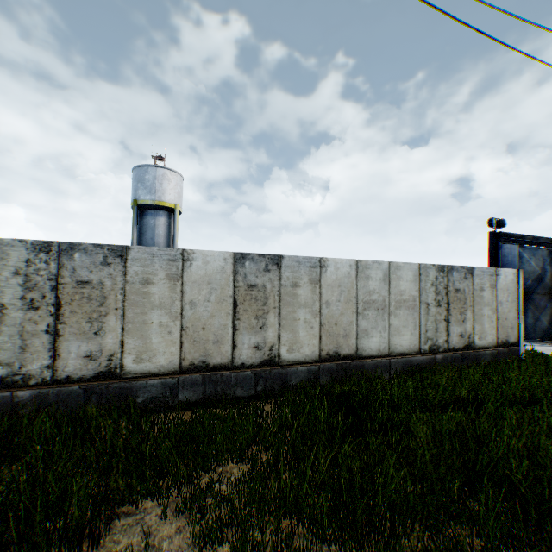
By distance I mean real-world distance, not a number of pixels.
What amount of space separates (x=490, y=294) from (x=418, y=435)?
7.74m

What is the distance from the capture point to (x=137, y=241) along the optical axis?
23109 mm

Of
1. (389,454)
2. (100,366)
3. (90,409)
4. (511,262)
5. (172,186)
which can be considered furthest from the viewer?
(172,186)

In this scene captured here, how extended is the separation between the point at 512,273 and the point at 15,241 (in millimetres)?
15180

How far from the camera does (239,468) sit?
13.6ft

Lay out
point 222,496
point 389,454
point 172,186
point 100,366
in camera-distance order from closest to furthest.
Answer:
point 222,496 → point 389,454 → point 100,366 → point 172,186

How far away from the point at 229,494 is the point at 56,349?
460cm

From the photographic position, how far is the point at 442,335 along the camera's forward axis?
9.29 metres

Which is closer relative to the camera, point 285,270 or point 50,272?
point 50,272

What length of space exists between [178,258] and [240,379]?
334 cm

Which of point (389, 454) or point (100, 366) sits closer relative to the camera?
point (389, 454)

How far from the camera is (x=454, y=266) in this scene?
31.4 ft

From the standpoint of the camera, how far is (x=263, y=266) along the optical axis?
23.8 feet

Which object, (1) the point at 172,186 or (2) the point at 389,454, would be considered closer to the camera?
(2) the point at 389,454

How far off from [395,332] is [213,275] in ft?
19.2

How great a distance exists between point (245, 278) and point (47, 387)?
15.3 feet

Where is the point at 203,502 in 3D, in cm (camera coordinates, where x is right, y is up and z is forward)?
(-92, -290, 353)

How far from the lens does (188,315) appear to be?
6578 mm

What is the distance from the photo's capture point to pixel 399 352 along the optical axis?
8.66m

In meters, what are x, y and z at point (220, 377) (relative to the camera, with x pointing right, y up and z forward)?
(-1.36, -2.48, 6.75)

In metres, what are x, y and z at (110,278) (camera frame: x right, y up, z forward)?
(-3.63, -0.05, 6.06)

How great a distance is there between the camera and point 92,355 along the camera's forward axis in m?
5.90

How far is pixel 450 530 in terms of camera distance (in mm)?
3199
